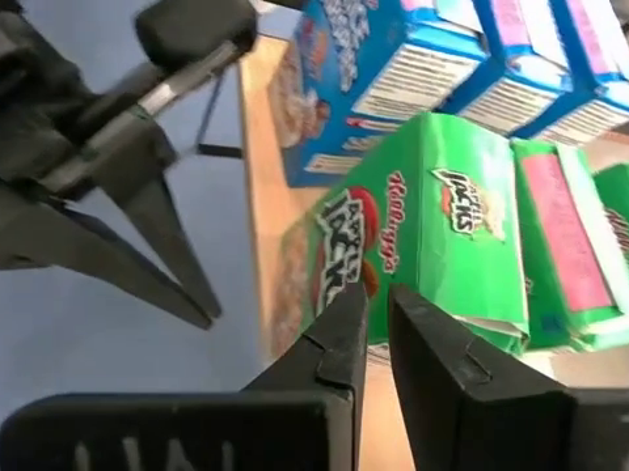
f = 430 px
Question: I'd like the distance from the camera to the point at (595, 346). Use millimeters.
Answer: 130 mm.

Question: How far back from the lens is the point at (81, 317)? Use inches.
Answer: 12.4 in.

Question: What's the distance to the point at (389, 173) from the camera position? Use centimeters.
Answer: 13.5 cm.

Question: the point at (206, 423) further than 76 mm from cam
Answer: No.

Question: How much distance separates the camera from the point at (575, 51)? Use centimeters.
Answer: 20.6 cm.

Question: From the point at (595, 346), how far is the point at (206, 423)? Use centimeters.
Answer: 13.8 cm.

